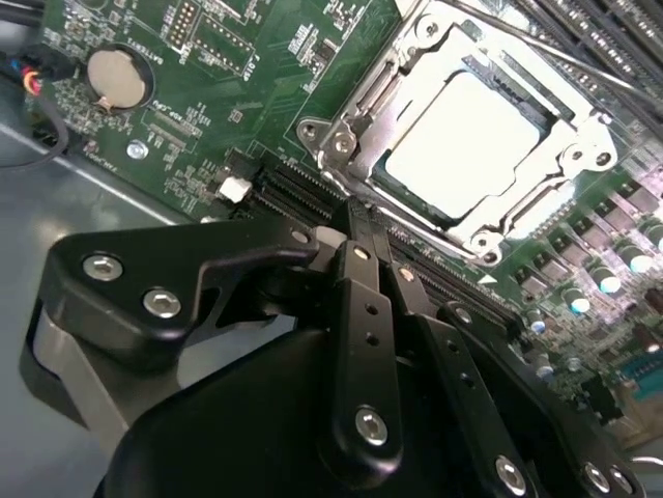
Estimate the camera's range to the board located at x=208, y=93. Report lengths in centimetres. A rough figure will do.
15 cm.

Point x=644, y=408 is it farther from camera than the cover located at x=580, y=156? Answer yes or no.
Yes.

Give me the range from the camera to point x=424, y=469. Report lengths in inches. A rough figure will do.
3 in.

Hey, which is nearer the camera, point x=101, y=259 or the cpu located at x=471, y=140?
Point x=101, y=259.

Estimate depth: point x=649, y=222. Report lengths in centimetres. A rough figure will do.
16 cm.

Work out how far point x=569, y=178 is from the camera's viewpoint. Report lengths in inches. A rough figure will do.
6 in.

